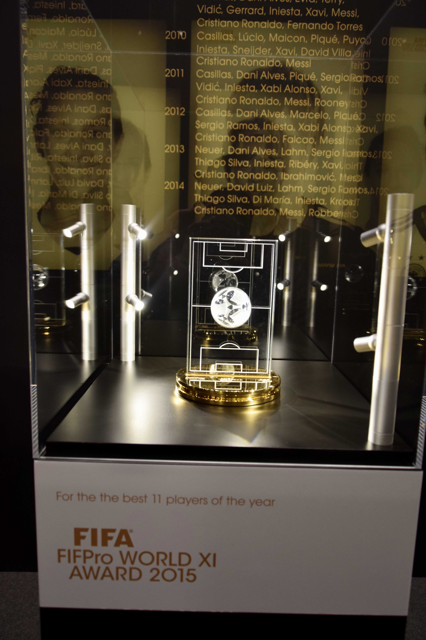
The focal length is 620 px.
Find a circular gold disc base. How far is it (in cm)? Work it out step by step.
Position in the image: (227, 393)
Edge pixels: (176, 389), (278, 394)
Size in the image = sqrt((278 - 176)^2 + (394 - 389)^2) = 102 px
Real size: about 15.7 cm
Depth = focal length * real size / size in the image = 620 * 15.7 / 102 = 95.4 cm
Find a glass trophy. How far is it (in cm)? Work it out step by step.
Position in the image: (230, 322)
Edge pixels: (227, 404), (234, 239)
Size in the image = sqrt((234 - 227)^2 + (404 - 239)^2) = 165 px
Real size: about 26.3 cm
Depth = focal length * real size / size in the image = 620 * 26.3 / 165 = 98.8 cm
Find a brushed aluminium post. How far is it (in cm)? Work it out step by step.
Position in the image: (391, 316)
Edge pixels: (380, 443), (401, 193)
Size in the image = sqrt((401 - 380)^2 + (443 - 193)^2) = 251 px
Real size: about 32.2 cm
Depth = focal length * real size / size in the image = 620 * 32.2 / 251 = 79.5 cm
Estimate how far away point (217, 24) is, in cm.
101.1
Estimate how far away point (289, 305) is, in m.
1.152
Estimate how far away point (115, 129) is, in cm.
110.0
